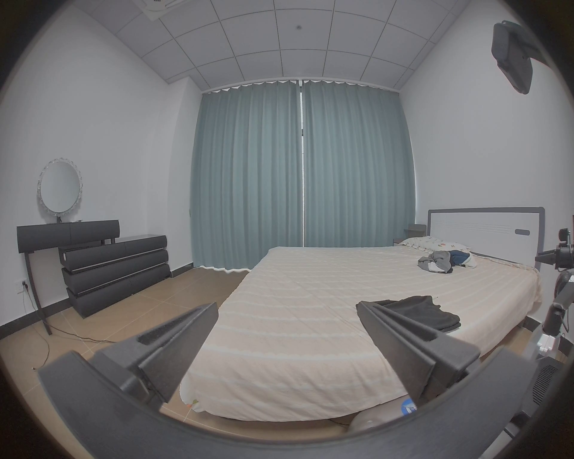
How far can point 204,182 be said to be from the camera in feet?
6.740

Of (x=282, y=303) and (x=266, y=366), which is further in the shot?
(x=282, y=303)

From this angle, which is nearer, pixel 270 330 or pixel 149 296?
pixel 270 330

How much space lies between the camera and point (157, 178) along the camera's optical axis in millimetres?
1610

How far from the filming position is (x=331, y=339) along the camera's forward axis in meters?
0.349

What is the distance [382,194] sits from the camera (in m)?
1.908

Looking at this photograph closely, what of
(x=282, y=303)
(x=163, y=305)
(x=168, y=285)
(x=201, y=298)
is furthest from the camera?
(x=168, y=285)

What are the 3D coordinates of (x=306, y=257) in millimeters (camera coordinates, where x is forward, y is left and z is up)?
(1273, -166, -230)

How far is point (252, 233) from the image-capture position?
2.074 m

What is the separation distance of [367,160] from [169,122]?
2.788 metres

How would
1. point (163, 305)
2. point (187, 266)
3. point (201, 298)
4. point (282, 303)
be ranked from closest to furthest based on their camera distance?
1. point (282, 303)
2. point (163, 305)
3. point (201, 298)
4. point (187, 266)

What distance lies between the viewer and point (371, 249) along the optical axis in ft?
4.898

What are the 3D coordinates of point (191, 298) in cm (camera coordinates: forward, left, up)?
(126.8, 91.3, -65.7)

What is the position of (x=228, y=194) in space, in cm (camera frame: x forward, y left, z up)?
(204.8, 80.5, 49.5)

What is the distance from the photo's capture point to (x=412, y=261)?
0.973m

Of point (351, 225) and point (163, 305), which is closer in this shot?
point (163, 305)

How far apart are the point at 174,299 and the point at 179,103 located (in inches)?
98.68

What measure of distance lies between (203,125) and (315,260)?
8.409 ft

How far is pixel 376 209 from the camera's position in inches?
76.00

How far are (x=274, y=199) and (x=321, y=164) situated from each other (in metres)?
0.782

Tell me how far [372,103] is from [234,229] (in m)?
2.846

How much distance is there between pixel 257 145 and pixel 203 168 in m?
0.873

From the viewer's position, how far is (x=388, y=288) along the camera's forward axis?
0.625 metres
